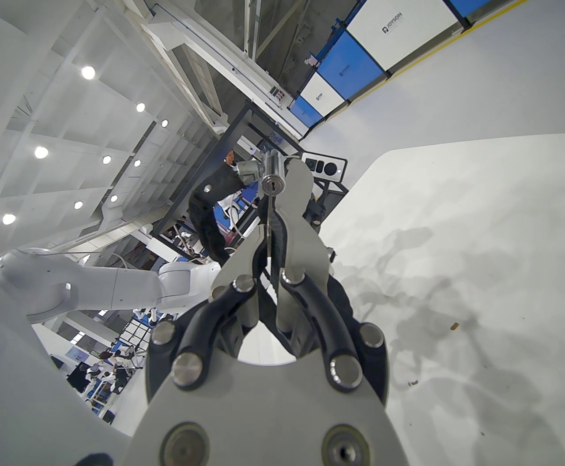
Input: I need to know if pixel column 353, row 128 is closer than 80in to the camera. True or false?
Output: False.
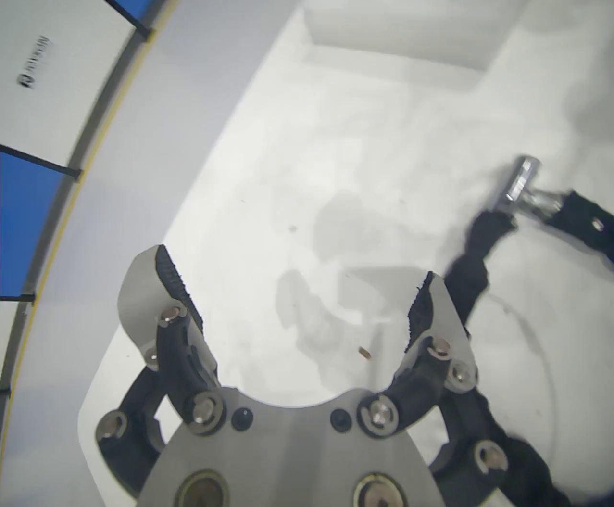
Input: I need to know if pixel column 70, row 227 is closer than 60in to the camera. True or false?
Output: False.
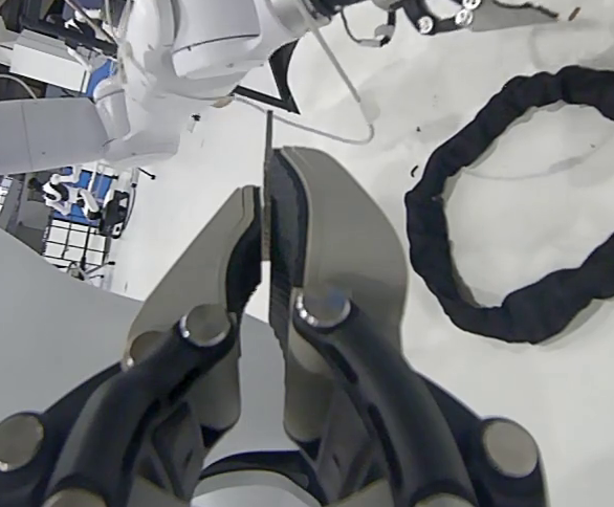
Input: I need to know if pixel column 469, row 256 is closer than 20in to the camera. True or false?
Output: True.
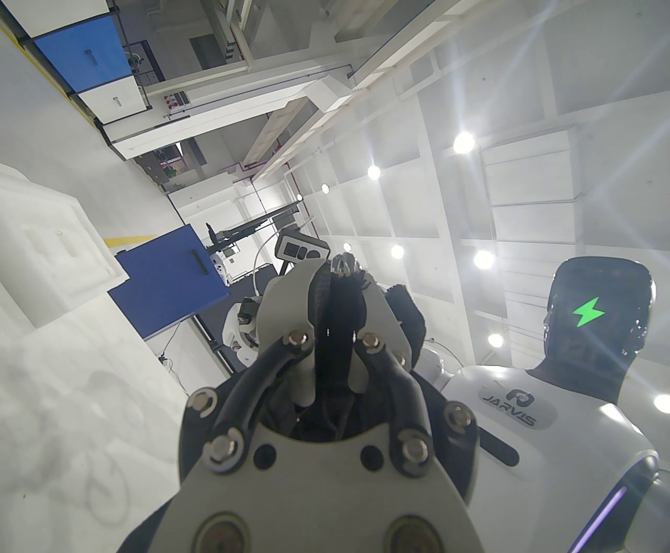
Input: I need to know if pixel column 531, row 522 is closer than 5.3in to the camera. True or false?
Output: False.
